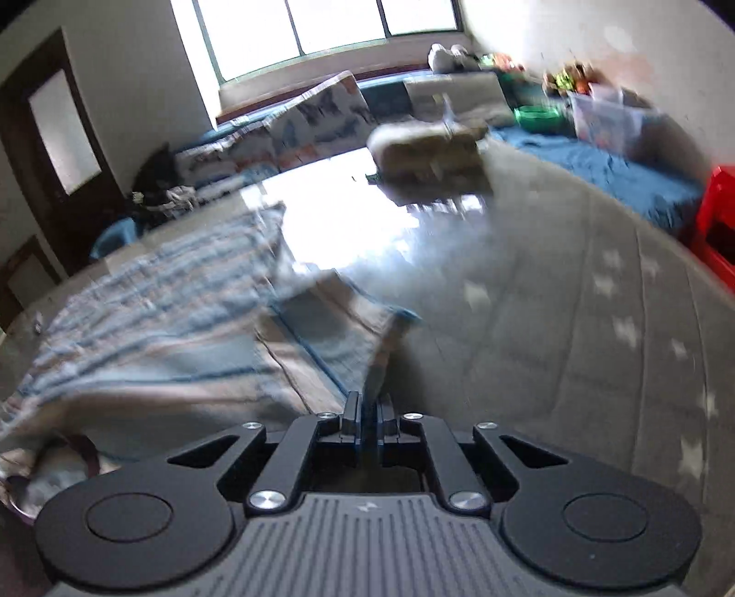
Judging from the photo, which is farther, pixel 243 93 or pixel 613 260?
pixel 243 93

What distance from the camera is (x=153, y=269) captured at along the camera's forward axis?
409mm

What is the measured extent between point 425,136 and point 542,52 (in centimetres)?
206.2

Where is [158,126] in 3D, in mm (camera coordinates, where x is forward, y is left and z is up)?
(1567, 1278, 1182)

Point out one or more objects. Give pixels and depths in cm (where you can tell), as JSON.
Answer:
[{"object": "red box", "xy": [719, 221]}, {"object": "cloth", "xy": [152, 331], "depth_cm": 29.3}]

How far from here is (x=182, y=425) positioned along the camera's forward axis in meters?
0.18

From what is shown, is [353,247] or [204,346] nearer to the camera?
[204,346]

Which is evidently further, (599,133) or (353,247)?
(599,133)

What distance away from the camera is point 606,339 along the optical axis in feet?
0.57

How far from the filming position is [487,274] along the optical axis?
0.24 m

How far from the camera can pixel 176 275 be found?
0.37 meters

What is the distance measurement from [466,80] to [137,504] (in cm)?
218.5

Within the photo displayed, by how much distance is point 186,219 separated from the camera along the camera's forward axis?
534mm

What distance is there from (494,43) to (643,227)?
2.63 m

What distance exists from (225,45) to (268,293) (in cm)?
283.1

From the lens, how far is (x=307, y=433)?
0.278ft

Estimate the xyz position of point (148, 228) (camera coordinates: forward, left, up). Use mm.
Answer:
(1379, 1062, 439)

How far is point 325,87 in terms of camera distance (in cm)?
154.6
